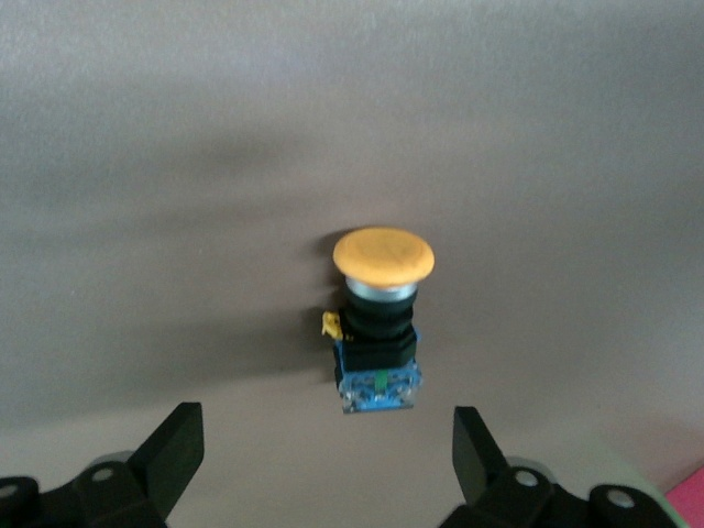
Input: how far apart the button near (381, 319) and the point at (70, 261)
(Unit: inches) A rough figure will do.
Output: 5
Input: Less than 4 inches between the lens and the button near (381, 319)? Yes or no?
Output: No
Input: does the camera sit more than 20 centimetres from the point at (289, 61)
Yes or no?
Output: No
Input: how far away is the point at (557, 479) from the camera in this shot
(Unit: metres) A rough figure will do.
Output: 0.28
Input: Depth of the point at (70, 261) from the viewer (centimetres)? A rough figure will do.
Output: 17
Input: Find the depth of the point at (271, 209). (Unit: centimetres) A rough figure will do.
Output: 17
